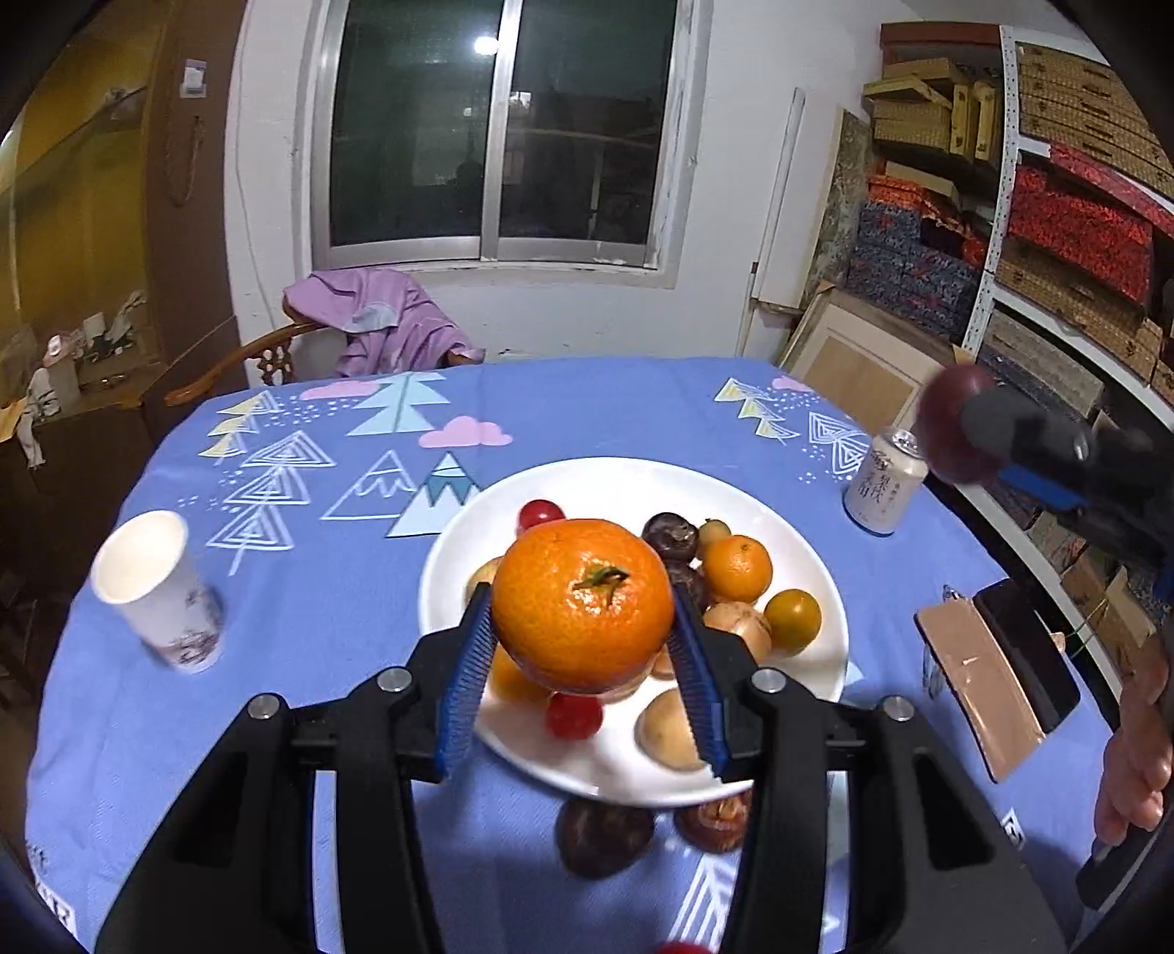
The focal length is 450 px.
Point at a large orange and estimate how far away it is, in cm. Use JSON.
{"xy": [580, 591], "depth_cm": 9.6}
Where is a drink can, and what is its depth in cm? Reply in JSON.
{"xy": [894, 468], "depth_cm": 32.9}
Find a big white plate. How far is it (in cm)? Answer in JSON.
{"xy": [605, 766], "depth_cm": 18.5}
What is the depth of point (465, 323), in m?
1.277
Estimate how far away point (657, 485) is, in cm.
35.0
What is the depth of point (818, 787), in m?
0.049
